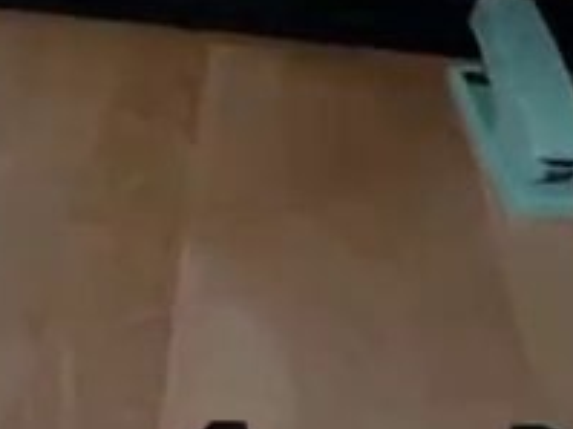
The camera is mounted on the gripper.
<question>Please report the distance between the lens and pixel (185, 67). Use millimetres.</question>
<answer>493</answer>
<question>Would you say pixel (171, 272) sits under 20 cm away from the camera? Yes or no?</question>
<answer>no</answer>
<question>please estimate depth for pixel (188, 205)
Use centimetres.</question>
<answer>39.4</answer>
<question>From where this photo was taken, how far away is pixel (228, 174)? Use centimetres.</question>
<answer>41.8</answer>
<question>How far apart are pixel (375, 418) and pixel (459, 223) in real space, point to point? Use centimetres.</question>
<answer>12.5</answer>
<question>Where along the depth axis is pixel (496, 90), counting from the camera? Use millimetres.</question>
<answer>444</answer>
